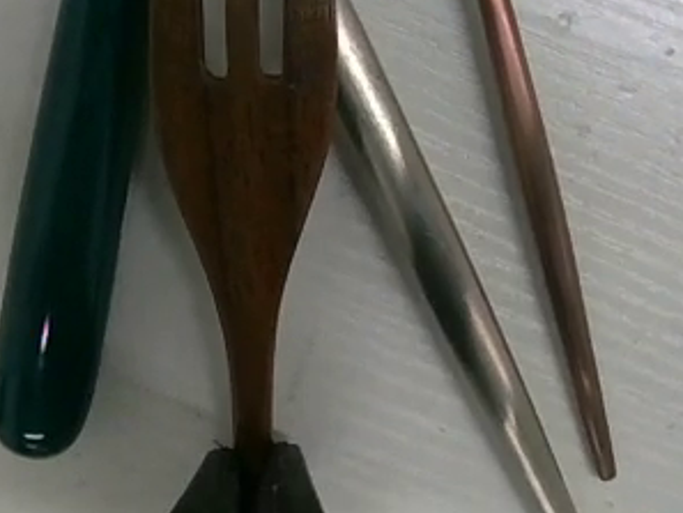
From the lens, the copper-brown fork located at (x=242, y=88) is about 12.2 cm away.
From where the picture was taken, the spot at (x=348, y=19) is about 12.9 cm away.
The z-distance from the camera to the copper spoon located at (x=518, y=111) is 13.1 cm.
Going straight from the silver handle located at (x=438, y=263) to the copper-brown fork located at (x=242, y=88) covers 3.9 cm.
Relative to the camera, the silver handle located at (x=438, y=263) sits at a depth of 13.7 cm.
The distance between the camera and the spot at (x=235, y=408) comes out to 13.6 cm.
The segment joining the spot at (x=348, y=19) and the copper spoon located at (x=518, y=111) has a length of 2.7 cm.
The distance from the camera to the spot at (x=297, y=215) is 12.5 cm.
